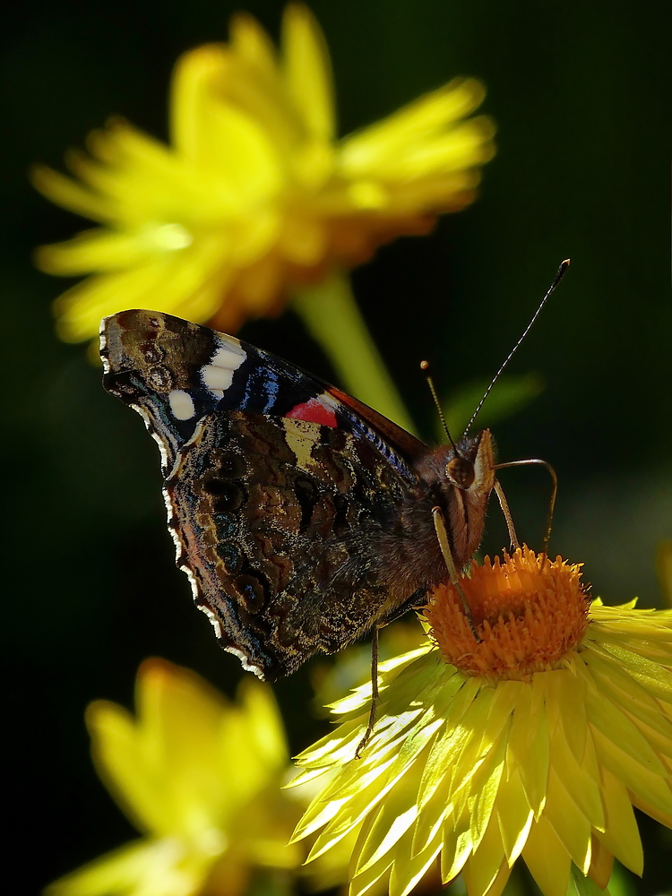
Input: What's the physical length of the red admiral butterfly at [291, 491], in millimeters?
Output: About 40 mm
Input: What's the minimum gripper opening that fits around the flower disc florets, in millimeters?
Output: About 14 mm
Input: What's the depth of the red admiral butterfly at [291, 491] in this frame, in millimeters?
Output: About 157 mm
